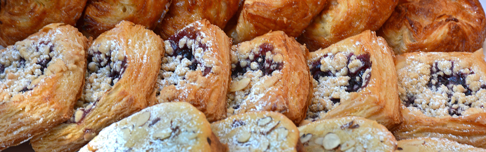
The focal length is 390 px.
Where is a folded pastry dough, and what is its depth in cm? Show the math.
Pixel: (354, 81)
Edge pixels: (309, 68), (396, 89)
Span in the image = √((396 - 309)² + (89 - 68)²) = 89 px
True span ≈ 8.8 cm
Distance = focal length · true span / span in the image = 390 · 8.8 / 89 = 38.6 cm
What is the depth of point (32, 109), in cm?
32.3
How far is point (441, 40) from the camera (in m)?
0.450
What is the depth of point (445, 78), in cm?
40.5
